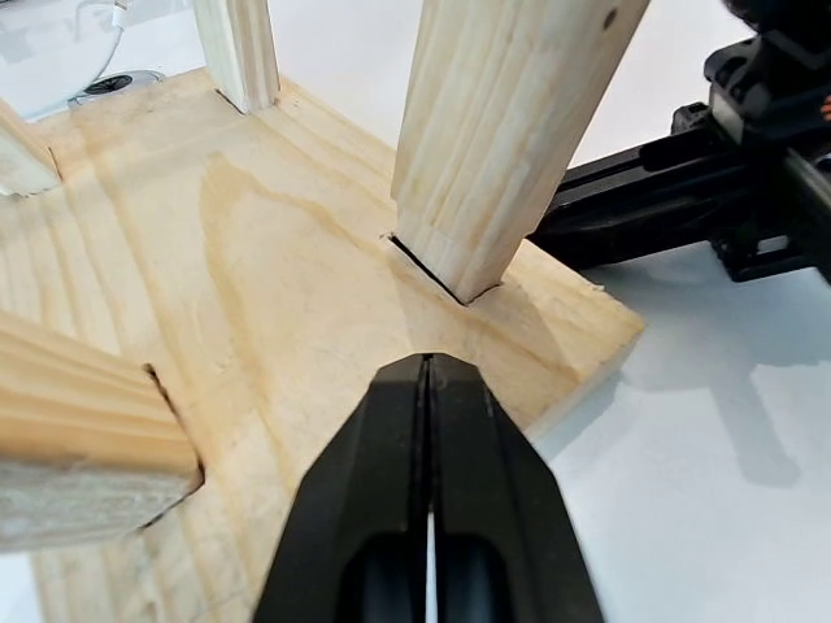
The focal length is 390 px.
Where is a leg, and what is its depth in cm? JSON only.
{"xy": [500, 144], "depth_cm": 8.6}
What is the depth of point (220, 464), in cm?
9.9
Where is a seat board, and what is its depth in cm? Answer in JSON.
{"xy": [279, 248], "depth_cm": 13.9}
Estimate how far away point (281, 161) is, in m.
0.167
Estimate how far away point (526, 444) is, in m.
0.065
